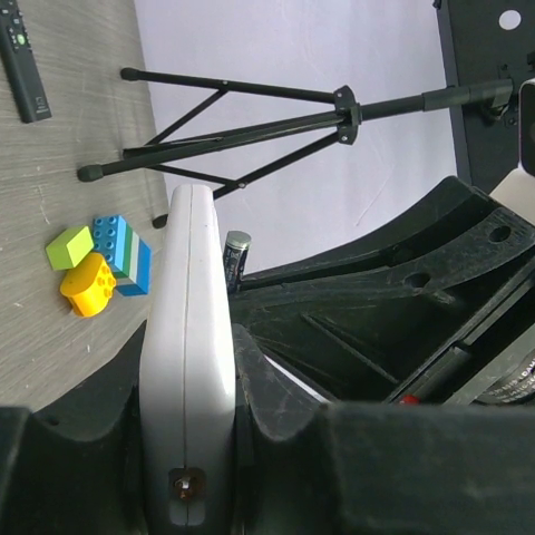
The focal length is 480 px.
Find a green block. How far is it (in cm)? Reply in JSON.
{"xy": [71, 245], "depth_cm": 46.4}
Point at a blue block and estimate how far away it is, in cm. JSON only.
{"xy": [137, 289], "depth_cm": 60.1}
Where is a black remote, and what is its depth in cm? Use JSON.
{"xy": [36, 112], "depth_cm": 44.9}
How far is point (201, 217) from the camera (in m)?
0.145
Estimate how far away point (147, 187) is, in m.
0.747
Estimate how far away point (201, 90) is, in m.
0.803
